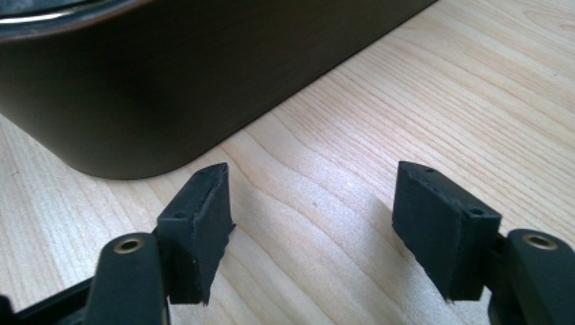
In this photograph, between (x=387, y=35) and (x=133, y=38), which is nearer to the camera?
(x=133, y=38)

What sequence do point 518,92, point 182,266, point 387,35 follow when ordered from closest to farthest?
point 182,266
point 518,92
point 387,35

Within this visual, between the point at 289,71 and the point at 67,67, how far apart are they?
77 millimetres

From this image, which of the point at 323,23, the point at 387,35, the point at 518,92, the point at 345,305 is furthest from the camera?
the point at 387,35

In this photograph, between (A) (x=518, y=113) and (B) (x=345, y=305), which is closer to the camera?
(B) (x=345, y=305)

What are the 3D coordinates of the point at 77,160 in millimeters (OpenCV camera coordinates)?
(-74, -1, 104)

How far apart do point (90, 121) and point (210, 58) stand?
0.128 feet

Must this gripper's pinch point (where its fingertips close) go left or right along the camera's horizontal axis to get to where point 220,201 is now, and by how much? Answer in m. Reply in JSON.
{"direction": "left", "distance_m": 0.027}

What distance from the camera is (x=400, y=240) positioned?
0.331 ft

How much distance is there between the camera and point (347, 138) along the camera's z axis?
0.407 feet

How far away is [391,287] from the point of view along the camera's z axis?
9.4 centimetres

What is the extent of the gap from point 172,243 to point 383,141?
0.303 ft

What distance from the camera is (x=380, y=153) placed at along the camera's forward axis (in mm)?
120

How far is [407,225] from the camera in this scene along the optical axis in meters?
0.083

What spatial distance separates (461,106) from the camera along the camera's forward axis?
13.3 cm

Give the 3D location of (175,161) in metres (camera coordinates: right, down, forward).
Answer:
(-0.043, 0.000, 0.113)

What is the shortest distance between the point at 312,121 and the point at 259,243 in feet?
0.188

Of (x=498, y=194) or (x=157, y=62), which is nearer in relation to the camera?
(x=157, y=62)

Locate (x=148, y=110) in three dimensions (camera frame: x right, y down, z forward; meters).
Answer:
(-0.042, -0.016, 0.089)

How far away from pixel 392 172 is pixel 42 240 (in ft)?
0.428

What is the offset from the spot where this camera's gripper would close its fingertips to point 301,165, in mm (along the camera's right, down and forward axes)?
(-3, -5, 5)

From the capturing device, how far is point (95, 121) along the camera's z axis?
8.4 cm

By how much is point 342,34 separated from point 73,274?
138 millimetres

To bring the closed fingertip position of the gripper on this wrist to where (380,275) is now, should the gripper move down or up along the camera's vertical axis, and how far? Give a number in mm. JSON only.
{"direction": "down", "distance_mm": 31}

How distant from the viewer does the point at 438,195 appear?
0.070 meters

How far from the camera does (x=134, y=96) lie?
83mm

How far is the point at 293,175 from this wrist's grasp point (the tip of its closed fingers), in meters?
0.007
